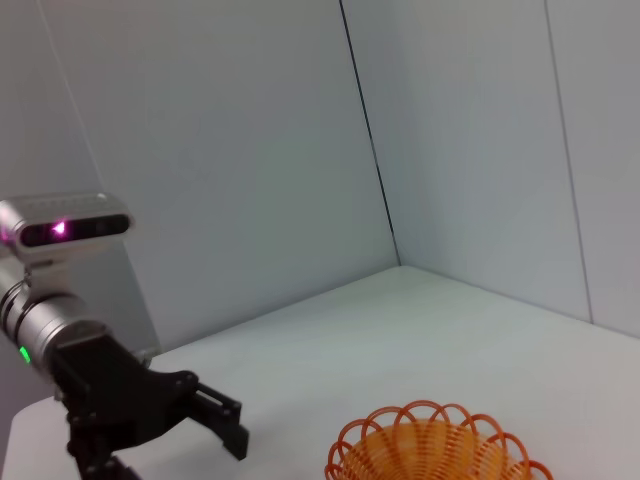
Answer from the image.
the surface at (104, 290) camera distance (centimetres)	122
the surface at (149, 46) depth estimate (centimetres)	80
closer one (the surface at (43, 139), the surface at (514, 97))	surface at (514, 97)
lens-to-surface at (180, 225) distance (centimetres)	86
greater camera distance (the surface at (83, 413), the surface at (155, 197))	surface at (155, 197)
